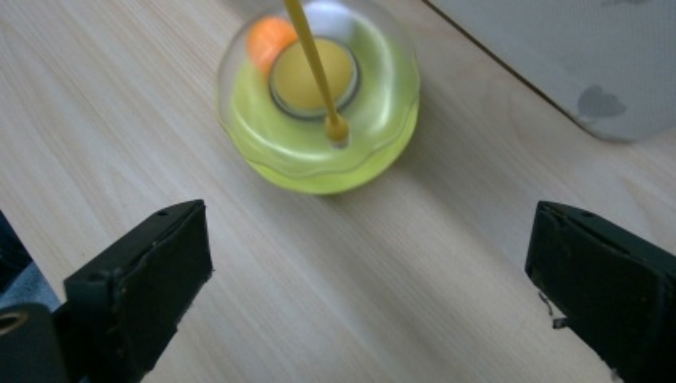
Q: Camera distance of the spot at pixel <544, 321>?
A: ~0.160 meters.
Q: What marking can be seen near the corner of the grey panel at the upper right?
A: There is a darker grey heart-shaped mark near its corner.
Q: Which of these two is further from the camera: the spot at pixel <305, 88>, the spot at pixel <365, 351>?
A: The spot at pixel <365, 351>.
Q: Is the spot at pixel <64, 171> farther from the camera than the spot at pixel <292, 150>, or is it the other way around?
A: The spot at pixel <64, 171>.
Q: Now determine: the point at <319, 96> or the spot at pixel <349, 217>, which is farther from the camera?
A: The spot at pixel <349, 217>.
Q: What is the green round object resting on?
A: It is resting on a light wood-grain surface.
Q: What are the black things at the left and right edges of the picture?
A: The gripper's fingers
